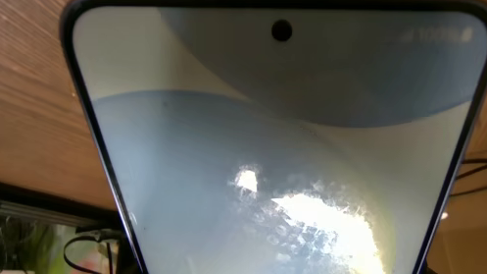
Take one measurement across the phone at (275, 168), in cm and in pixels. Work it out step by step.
Actual size ≈ 7.4 cm
Edges: (105, 168), (457, 168)
Size in pixels = 457 - 105 = 352 px
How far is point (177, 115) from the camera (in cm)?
6.1
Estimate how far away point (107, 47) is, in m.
0.055
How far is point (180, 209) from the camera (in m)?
0.072
